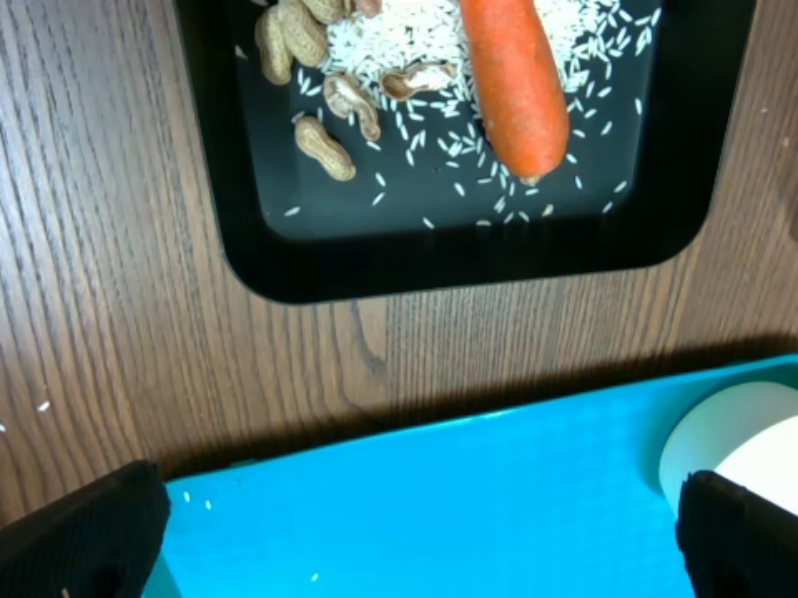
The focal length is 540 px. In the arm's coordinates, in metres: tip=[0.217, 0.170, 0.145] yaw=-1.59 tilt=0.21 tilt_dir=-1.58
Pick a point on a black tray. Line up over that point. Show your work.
Black tray: pixel (353, 249)
Spot straight below the gripper: (347, 226)
Error right in the image ≈ 0.001 m
Error up in the image ≈ -0.009 m
Image right, in the arm's axes = (cos(yaw), sin(yaw)) = (cos(-1.59), sin(-1.59)) = (-0.019, -1.000)
Image up, in the arm's axes = (-sin(yaw), cos(yaw)) = (1.000, -0.019)
Move = error right * image right + error up * image up = 0.001 * (-0.019, -1.000) + (-0.009) * (1.000, -0.019) = (-0.009, -0.001) m
Target = tip + move = (0.217, 0.170) + (-0.009, -0.001) = (0.208, 0.169) m
Length of the move = sqrt((-0.009)^2 + (-0.001)^2) = 0.009 m
Lined up before the move (within 0.02 m)? 0.009 < 0.02, so yes
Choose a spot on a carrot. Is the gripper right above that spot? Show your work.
Carrot: pixel (516, 73)
Spot straight below the gripper: (347, 226)
Error right in the image ≈ 0.058 m
Error up in the image ≈ 0.062 m
Image right, in the arm's axes = (cos(yaw), sin(yaw)) = (cos(-1.59), sin(-1.59)) = (-0.019, -1.000)
Image up, in the arm's axes = (-sin(yaw), cos(yaw)) = (1.000, -0.019)
Move = error right * image right + error up * image up = 0.058 * (-0.019, -1.000) + 0.062 * (1.000, -0.019) = (0.061, -0.059) m
Target = tip + move = (0.217, 0.170) + (0.061, -0.059) = (0.278, 0.111) m
Length of the move = sqrt(0.061^2 + (-0.059)^2) = 0.085 m
Lined up (within 0.02 m)? 0.085 >= 0.02, so no
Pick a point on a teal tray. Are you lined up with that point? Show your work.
Teal tray: pixel (501, 504)
Spot straight below the gripper: (347, 226)
Error right in the image ≈ 0.082 m
Error up in the image ≈ -0.177 m
Image right, in the arm's axes = (cos(yaw), sin(yaw)) = (cos(-1.59), sin(-1.59)) = (-0.019, -1.000)
Image up, in the arm's axes = (-sin(yaw), cos(yaw)) = (1.000, -0.019)
Move = error right * image right + error up * image up = 0.082 * (-0.019, -1.000) + (-0.177) * (1.000, -0.019) = (-0.179, -0.079) m
Target = tip + move = (0.217, 0.170) + (-0.179, -0.079) = (0.038, 0.091) m
Length of the move = sqrt((-0.179)^2 + (-0.079)^2) = 0.196 m
Lined up (within 0.02 m)? 0.196 >= 0.02, so no
